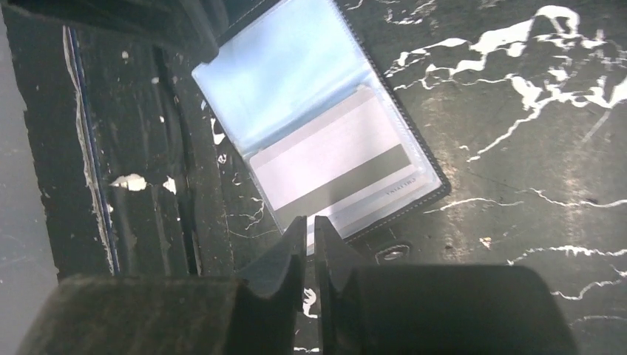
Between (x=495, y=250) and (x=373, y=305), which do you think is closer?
(x=373, y=305)

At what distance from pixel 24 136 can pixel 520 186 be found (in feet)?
1.152

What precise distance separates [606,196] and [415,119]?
10.9cm

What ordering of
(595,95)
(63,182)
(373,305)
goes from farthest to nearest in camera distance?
1. (63,182)
2. (595,95)
3. (373,305)

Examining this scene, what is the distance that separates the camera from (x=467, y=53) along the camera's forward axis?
0.178m

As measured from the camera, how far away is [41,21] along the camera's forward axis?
0.233 m

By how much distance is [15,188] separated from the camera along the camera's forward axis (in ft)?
0.835

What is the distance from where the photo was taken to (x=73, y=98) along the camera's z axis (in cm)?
23.4

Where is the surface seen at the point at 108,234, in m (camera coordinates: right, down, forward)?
(-0.157, 0.041, 0.243)

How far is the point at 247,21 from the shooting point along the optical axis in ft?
0.642

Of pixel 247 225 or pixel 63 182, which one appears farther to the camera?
pixel 63 182

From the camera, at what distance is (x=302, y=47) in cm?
18.8

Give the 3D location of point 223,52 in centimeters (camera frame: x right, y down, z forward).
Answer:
(-5.6, -7.9, 19.8)

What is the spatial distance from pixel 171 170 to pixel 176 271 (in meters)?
0.076

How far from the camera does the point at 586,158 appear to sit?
0.171 m

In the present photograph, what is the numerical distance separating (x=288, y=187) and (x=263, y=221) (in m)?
0.034

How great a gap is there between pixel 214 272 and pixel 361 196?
0.404 feet

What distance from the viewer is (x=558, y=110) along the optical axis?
17.1 centimetres

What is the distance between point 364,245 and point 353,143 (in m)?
0.064

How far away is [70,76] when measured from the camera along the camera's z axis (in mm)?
232

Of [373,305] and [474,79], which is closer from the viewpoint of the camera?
[373,305]

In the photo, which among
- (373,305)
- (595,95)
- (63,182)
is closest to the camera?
(373,305)

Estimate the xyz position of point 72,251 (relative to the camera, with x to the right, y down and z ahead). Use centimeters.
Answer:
(-19.0, 5.5, 24.9)
